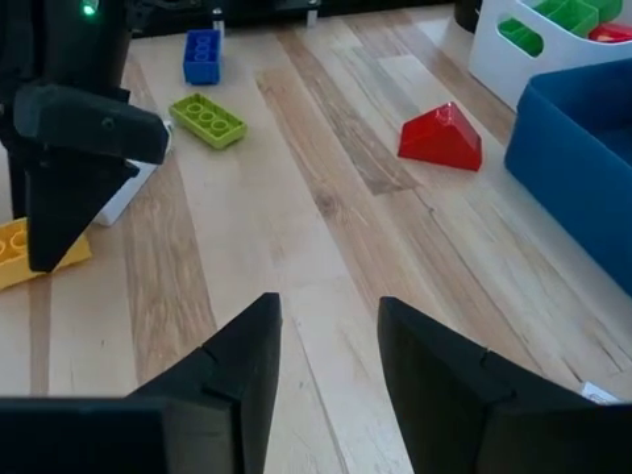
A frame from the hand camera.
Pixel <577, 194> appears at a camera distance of 11 in.
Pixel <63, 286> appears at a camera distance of 10 in.
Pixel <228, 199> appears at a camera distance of 12 in.
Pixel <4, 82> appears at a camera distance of 8 in.
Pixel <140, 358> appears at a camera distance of 9 in.
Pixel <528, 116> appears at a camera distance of 12 in.
